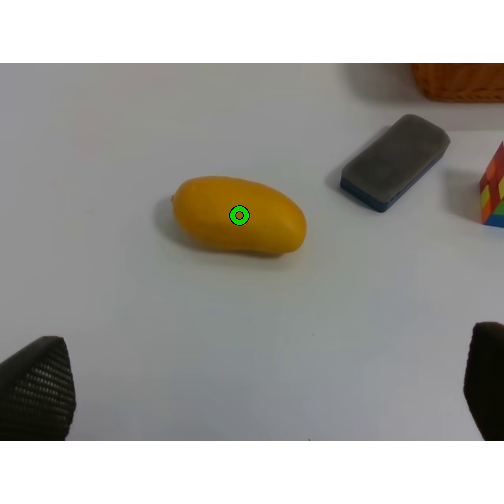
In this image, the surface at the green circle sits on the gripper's left.
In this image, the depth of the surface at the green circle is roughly 13.1 inches.
